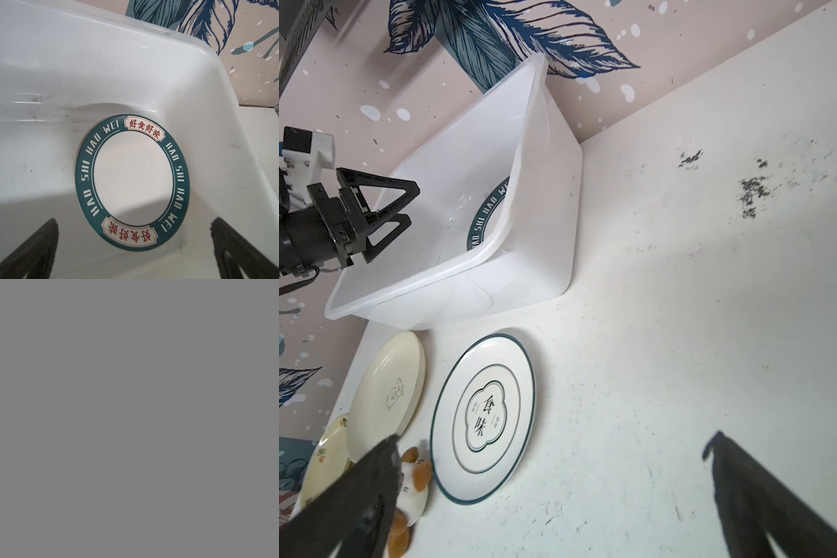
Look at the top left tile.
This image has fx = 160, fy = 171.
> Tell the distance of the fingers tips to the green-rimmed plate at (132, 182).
13.0 centimeters.
